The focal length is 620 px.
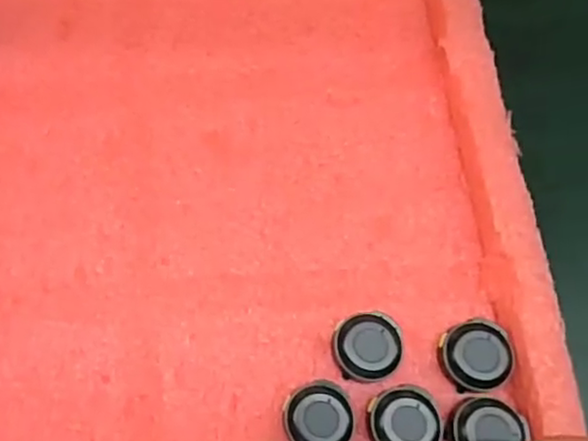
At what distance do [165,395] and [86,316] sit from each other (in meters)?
0.05

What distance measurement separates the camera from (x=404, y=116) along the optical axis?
332mm

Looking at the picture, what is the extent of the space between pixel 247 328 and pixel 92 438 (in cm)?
8.5

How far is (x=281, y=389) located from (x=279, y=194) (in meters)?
0.09

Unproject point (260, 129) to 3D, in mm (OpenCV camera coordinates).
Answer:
(-18, -46, 319)

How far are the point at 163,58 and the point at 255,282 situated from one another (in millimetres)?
130

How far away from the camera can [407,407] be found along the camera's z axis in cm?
27.6

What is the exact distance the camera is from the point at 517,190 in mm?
308

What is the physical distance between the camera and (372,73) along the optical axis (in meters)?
0.34

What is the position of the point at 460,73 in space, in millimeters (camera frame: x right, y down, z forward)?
(79, -72, 323)

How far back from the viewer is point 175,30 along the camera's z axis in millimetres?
329

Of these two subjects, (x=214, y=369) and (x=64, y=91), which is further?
(x=64, y=91)

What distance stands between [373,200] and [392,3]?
114 mm

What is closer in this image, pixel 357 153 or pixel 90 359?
pixel 90 359

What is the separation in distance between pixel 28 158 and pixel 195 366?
134mm

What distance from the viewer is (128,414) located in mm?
269

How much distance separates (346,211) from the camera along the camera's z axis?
0.31 m

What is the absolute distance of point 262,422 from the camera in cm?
27.7

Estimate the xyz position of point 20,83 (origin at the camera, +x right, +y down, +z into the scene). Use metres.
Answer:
(-0.146, -0.073, 0.311)

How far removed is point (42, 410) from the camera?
0.867ft

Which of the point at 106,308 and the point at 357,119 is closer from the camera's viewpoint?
the point at 106,308
